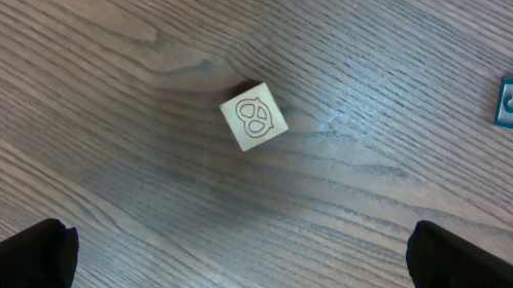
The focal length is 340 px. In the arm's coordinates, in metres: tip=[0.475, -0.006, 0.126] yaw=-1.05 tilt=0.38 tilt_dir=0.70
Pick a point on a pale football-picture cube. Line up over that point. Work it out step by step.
Pale football-picture cube: at (252, 114)
Going straight down, the gripper lands at: (242, 156)
Gap right in the image ≈ 0.007 m
Gap up in the image ≈ 0.031 m
Image right, in the arm's axes = (cos(yaw), sin(yaw)) = (cos(-1.05), sin(-1.05)) = (0.498, -0.867)
Image up, in the arm's axes = (-sin(yaw), cos(yaw)) = (0.867, 0.498)
Move = gap right × image right + gap up × image up = 0.007 × (0.498, -0.867) + 0.031 × (0.867, 0.498) = (0.030, 0.009) m
Target = tip + move = (0.475, -0.006) + (0.030, 0.009) = (0.505, 0.003) m
Distance to move = √(0.030² + 0.009²) = 0.031 m
Already lined up (within 0.02 m)? 0.031 ≥ 0.02, so no
